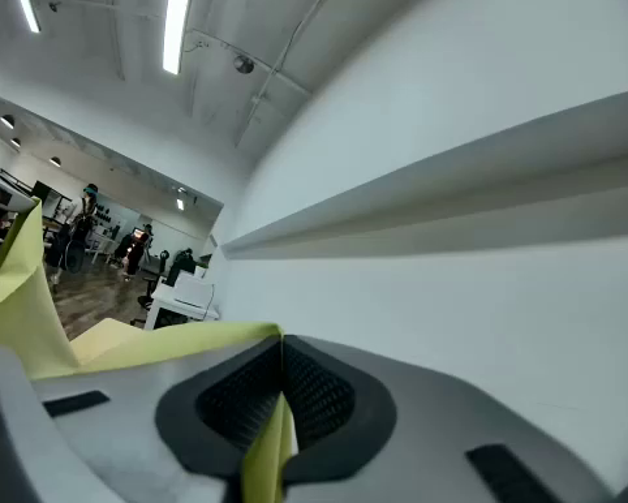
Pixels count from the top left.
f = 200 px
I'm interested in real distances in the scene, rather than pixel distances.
how far between the point at (254, 310) and the point at (362, 325)
Approximately 0.81 m.
In this picture, how far from the camera is the point at (362, 325)?
Looks like 0.54 m.
Based on this photo, what's the distance between the point at (422, 141) and the point at (172, 177)?
I get 2.97 m.
Is the point at (254, 310) at less than 0.8 m from the camera?
no
depth check: the point at (172, 296) beyond the point at (288, 102)?
no
Is distance camera to the point at (422, 141) smaller than 0.2 m?
no
